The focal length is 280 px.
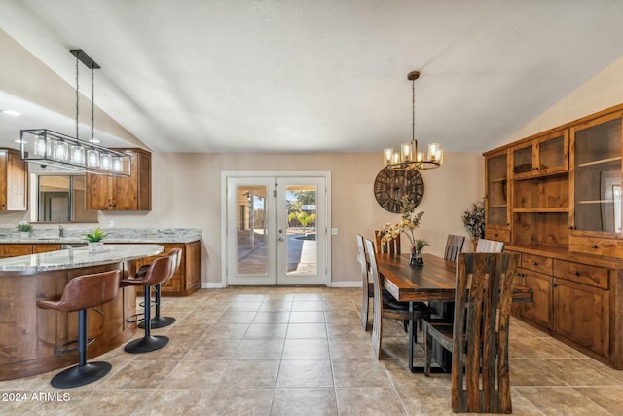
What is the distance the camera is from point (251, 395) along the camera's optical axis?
2.12 meters

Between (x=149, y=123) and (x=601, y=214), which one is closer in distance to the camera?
(x=601, y=214)

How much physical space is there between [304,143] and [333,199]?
3.63 feet

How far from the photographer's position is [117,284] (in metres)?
2.45

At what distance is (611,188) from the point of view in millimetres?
2688

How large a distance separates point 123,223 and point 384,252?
4.49 metres

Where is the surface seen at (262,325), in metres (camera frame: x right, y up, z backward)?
(-0.59, -1.42, -3.39)

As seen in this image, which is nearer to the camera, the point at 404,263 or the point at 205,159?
the point at 404,263

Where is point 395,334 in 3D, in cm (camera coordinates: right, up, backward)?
(94, -142, -316)

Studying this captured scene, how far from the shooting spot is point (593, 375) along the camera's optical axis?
2.37 meters

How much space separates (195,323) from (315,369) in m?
1.76

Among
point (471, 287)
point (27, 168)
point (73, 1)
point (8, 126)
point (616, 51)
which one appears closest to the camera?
point (471, 287)

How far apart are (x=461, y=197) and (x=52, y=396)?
5.65 metres

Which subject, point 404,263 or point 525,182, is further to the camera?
point 525,182

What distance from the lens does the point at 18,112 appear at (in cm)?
323

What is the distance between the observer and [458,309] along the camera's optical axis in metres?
1.87

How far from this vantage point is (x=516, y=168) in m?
3.86

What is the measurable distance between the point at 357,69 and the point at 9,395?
160 inches

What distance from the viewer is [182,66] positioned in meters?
2.91

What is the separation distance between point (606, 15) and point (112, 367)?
17.1ft

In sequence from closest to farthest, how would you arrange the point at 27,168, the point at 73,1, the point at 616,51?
the point at 73,1, the point at 616,51, the point at 27,168

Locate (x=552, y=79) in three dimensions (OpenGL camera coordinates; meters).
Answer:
(2.66, 1.42, -3.11)

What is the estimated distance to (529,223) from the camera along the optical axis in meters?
3.89
